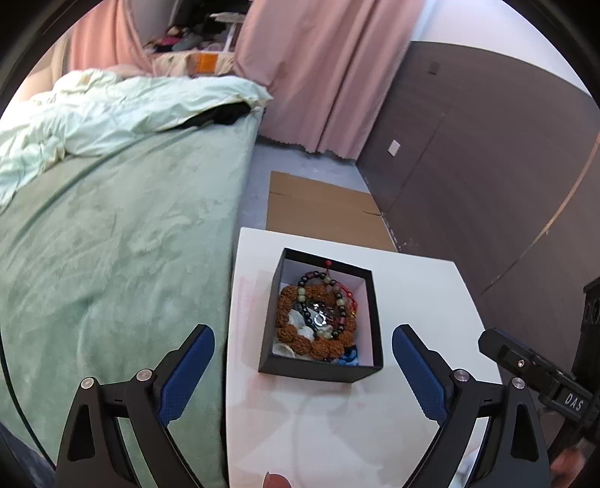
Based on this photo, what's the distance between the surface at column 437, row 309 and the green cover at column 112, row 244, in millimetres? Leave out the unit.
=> 495
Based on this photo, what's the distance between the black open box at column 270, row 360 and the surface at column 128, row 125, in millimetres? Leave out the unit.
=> 617
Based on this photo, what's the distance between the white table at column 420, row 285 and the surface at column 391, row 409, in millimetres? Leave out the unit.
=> 216
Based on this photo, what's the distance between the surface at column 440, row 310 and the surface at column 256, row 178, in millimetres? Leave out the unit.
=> 1144
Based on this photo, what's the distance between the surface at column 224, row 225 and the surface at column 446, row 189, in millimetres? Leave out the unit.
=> 944
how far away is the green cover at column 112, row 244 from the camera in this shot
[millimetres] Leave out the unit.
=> 230
